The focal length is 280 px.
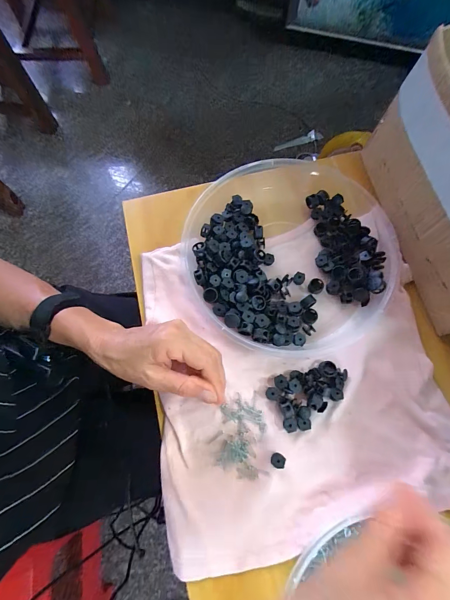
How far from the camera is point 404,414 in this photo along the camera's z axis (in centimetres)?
29.1

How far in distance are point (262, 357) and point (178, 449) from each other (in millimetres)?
127

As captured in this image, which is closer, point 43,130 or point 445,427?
point 445,427

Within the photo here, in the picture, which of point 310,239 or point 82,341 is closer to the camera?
point 82,341

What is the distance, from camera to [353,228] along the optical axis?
33.9 centimetres

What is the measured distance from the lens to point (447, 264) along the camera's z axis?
0.913 feet

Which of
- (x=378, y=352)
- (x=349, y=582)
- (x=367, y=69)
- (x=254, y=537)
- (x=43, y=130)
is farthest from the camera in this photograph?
(x=367, y=69)

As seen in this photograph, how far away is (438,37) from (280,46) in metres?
1.15

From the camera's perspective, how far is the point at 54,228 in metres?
0.95

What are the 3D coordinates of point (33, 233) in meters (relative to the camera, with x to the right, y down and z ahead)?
(-0.652, -0.228, 0.958)

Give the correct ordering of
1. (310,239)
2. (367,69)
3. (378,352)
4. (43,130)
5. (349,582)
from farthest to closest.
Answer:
(367,69) > (43,130) > (310,239) > (378,352) > (349,582)

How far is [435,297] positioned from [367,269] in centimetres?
7.6

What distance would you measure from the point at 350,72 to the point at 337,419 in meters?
1.40

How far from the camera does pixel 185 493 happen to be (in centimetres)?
27.0

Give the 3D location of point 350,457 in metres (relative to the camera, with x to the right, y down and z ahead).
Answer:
(0.125, 0.157, 0.280)

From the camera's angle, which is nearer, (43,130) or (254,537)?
(254,537)

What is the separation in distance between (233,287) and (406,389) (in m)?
0.21

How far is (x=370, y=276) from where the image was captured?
0.32m

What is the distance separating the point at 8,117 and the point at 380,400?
1.40 m

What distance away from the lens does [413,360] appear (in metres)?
0.30

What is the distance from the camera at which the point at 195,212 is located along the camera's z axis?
0.35m

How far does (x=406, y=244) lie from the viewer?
328 millimetres

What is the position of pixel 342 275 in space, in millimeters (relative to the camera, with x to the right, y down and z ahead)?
(135, -28, 323)
